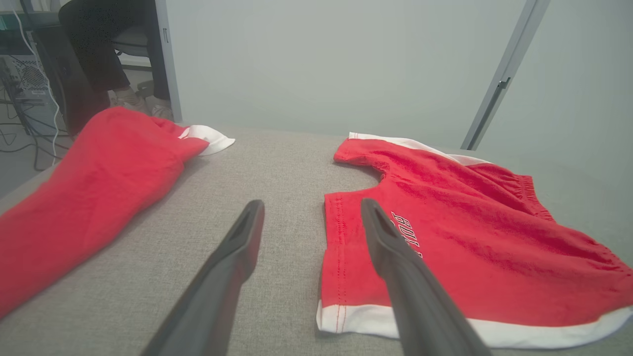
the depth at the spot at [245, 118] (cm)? Approximately 78.6 centimetres.
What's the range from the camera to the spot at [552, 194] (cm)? Depth: 38.4 centimetres.
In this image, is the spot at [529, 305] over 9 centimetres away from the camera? Yes.
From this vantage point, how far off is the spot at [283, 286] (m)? Maybe 0.201 metres.
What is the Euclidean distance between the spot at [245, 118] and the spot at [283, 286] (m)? 0.693 metres or so.
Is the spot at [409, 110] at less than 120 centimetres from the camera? Yes.
